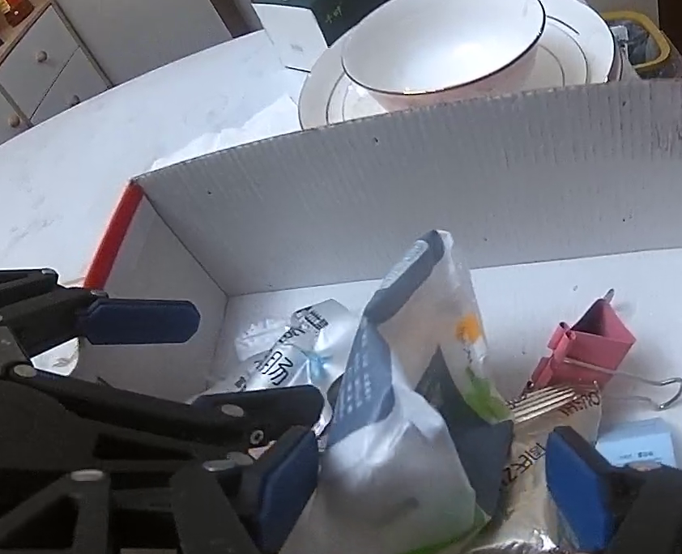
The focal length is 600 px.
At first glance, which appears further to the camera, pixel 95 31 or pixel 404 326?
pixel 95 31

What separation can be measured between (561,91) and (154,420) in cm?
18.8

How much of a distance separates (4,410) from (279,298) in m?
0.23

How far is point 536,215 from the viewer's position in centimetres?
27.6

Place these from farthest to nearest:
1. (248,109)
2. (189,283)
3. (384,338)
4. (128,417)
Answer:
(248,109) > (189,283) > (128,417) > (384,338)

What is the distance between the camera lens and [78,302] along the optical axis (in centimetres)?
21.8

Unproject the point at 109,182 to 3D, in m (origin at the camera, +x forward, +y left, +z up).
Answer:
(0.538, 0.220, 0.089)

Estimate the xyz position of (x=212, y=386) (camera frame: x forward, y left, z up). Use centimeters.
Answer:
(33.9, 7.5, -6.2)

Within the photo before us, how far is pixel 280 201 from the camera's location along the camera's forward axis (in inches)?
11.80

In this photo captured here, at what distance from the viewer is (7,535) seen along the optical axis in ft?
0.23

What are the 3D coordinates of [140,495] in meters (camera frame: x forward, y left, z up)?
(0.089, 0.033, -0.034)

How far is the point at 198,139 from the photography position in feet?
1.63

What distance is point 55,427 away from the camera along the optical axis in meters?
0.14

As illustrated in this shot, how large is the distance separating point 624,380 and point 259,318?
20.8 cm

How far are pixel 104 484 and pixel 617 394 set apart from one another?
22.8cm

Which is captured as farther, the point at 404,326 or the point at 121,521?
the point at 404,326

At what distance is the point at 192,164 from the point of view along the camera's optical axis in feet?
0.95

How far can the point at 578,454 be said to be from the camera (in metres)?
0.10

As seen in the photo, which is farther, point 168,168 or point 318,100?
point 318,100

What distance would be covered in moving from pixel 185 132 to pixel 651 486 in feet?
1.70

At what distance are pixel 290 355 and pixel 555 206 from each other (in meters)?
0.14

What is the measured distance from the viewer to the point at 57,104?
1.20m

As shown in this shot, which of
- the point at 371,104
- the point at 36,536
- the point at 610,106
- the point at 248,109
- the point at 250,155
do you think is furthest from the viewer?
the point at 248,109
